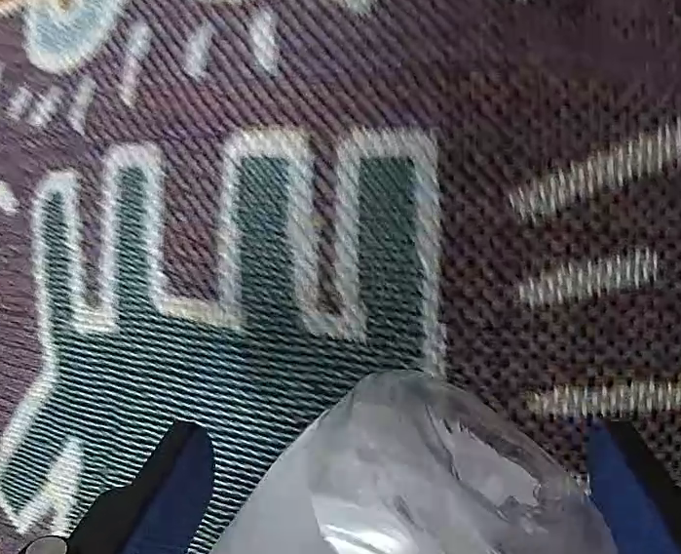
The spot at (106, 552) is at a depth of 7.7 centimetres.
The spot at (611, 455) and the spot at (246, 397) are 9.0 centimetres apart.
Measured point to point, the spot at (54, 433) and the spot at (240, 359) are 8.3 centimetres apart.
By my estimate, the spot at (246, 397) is 15.1 centimetres from the camera.
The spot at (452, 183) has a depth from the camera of 13.0 centimetres.
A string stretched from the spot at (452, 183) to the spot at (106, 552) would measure 10.0 centimetres.
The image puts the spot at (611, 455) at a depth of 9.8 centimetres.
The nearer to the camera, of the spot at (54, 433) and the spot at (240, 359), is the spot at (240, 359).
